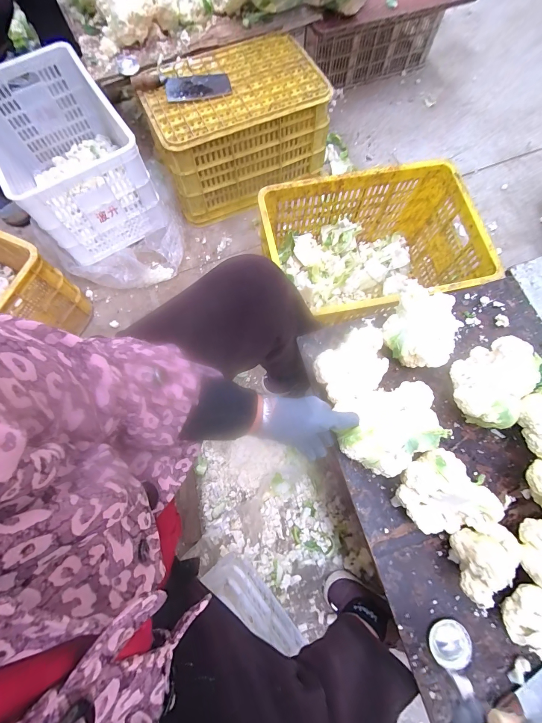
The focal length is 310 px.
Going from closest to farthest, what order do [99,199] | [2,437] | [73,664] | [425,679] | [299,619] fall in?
[2,437] → [73,664] → [425,679] → [299,619] → [99,199]

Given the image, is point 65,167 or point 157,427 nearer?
point 157,427

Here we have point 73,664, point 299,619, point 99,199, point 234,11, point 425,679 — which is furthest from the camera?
point 234,11

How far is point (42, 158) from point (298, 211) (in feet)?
3.323

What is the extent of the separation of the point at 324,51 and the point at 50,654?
169.0 cm

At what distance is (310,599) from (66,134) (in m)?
1.676

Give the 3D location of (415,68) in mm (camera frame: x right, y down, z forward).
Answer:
(646, -1307, 1383)

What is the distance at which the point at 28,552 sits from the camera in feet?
0.516

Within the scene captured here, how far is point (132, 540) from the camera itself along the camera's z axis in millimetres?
244

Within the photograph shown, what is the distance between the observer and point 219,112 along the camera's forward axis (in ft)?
2.858

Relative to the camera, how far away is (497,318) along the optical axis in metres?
0.668

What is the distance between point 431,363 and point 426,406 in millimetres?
109

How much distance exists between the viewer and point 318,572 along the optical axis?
784 mm

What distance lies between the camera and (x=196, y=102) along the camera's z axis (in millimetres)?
885

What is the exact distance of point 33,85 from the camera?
99.3 cm

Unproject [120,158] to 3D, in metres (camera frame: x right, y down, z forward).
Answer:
(-0.407, -0.548, 0.837)

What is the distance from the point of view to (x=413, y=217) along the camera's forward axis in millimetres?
980

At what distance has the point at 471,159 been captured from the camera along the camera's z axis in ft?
4.007

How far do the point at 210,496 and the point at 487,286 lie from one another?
856 millimetres

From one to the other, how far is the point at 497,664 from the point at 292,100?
1337 mm

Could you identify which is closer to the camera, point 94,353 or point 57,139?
point 94,353

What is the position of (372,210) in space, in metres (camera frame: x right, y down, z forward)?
(0.303, -0.448, 0.921)
